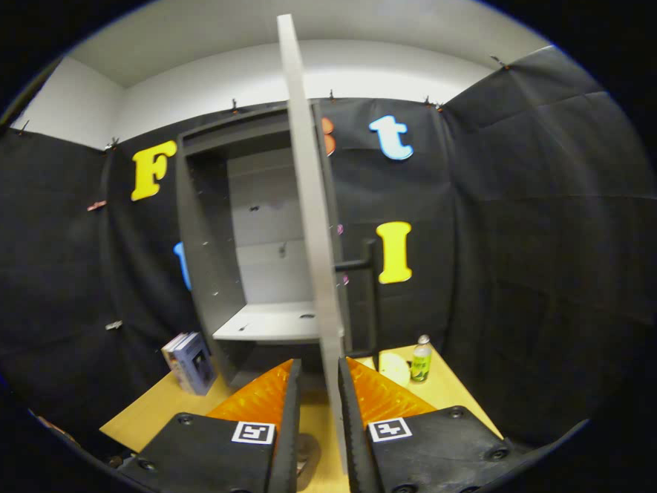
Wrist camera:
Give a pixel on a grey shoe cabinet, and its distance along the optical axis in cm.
[208, 278], 58.2 cm

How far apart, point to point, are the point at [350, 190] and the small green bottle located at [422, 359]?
75.8 cm.

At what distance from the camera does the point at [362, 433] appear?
5.8 cm.

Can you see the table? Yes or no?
Yes.

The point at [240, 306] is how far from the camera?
76.0 cm.

